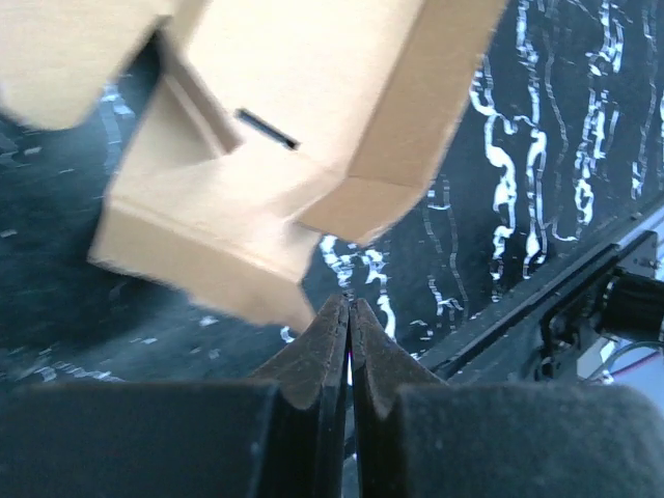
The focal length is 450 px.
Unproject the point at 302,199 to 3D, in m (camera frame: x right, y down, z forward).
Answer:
(-0.013, -0.023, 0.208)

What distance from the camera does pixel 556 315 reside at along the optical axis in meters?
0.374

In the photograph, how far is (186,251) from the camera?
18.7 centimetres

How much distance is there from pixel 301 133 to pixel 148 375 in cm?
12.5

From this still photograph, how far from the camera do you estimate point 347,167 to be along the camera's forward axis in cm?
21.7

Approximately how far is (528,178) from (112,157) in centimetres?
26.9

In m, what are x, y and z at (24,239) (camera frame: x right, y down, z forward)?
(-0.108, -0.003, 0.162)

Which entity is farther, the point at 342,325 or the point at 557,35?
the point at 557,35

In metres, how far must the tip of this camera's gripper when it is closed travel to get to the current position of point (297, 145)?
0.088

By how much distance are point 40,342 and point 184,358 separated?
2.18 inches

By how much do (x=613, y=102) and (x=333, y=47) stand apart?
28.5 centimetres

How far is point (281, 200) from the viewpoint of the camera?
0.204 metres

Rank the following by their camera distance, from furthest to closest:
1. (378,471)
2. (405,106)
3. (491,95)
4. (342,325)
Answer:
(491,95)
(405,106)
(342,325)
(378,471)

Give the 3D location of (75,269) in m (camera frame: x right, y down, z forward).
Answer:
(-0.096, 0.008, 0.173)

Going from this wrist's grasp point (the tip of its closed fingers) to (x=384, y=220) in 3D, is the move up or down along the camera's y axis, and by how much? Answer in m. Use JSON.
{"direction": "up", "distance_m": 0.030}

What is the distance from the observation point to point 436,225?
10.85 inches

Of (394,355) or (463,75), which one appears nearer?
(394,355)

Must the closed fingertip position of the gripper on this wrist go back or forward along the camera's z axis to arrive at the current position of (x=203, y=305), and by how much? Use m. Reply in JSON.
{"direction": "forward", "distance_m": 0.054}

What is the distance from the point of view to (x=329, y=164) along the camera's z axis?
21.2 cm

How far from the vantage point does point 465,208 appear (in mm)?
287

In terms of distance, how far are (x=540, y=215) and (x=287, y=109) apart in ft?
0.749

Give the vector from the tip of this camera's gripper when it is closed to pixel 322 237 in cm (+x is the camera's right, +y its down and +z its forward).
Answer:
(-1.0, -2.5, 8.2)

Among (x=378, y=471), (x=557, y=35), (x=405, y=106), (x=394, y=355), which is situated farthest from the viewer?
(x=557, y=35)

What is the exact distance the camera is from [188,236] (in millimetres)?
186

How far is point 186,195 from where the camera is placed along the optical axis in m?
0.182

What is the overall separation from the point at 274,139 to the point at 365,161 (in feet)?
0.143

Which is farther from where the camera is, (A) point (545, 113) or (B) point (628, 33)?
(B) point (628, 33)
